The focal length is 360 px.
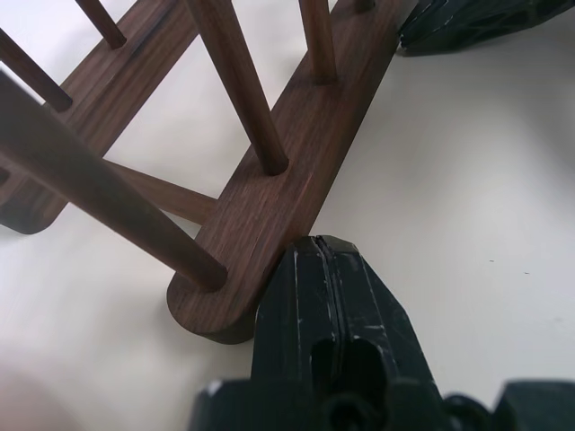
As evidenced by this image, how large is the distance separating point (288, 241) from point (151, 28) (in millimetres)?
149

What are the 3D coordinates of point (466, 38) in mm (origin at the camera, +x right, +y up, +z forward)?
(66, 67, 131)

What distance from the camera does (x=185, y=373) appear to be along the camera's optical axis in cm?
10.2

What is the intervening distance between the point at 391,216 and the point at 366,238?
0.01 metres

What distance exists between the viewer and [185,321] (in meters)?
0.09

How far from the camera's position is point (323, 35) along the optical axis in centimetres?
11.1

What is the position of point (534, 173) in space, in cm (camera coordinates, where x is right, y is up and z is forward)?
(7.5, 1.3, 10.7)

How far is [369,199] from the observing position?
114 mm

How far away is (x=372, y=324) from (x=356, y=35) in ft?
0.37

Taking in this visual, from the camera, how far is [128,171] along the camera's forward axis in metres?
0.15

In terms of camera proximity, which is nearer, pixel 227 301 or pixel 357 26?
pixel 227 301

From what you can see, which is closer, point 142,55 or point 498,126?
point 498,126

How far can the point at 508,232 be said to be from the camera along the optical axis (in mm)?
101

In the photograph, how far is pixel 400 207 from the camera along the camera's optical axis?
0.364ft

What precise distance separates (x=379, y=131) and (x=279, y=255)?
2.46 inches

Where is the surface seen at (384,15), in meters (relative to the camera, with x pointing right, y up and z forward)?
(0.037, 0.079, 0.137)

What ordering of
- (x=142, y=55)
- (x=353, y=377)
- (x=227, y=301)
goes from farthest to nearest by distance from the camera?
(x=142, y=55)
(x=227, y=301)
(x=353, y=377)

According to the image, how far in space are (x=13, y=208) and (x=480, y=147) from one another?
0.18 m

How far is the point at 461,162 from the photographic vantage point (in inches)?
4.47

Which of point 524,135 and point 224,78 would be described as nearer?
point 224,78

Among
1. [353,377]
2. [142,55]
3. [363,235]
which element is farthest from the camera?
[142,55]

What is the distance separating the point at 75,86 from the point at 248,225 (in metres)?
0.13

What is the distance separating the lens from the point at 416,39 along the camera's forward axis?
0.442 ft
